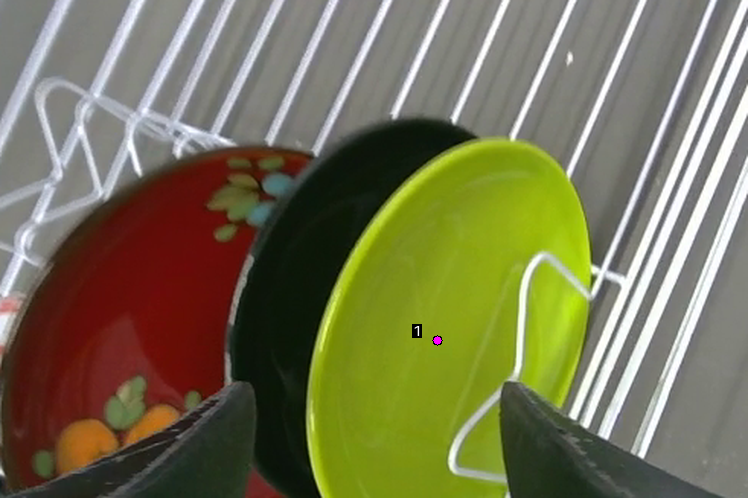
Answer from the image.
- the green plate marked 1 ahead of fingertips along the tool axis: 41 mm
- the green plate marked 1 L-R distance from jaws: Right by 19 mm
